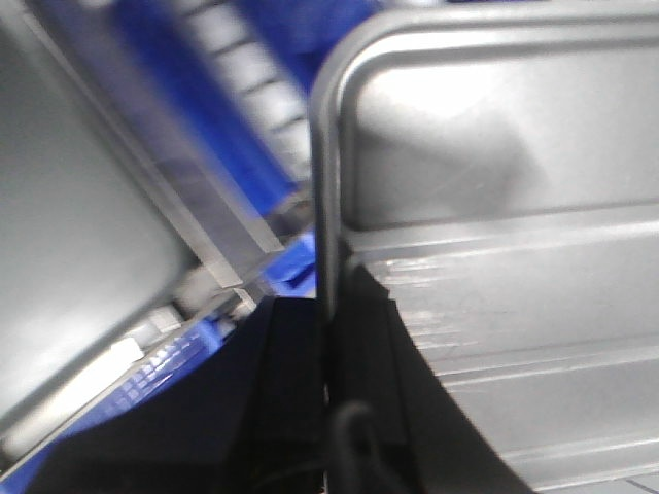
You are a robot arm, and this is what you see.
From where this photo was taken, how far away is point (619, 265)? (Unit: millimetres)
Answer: 156 mm
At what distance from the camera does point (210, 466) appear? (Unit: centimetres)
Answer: 5 cm
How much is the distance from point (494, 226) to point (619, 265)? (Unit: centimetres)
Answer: 5 cm
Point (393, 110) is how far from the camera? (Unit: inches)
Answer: 5 in
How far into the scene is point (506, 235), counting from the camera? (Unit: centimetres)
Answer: 14 cm
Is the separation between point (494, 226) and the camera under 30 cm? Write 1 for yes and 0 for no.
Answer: 1
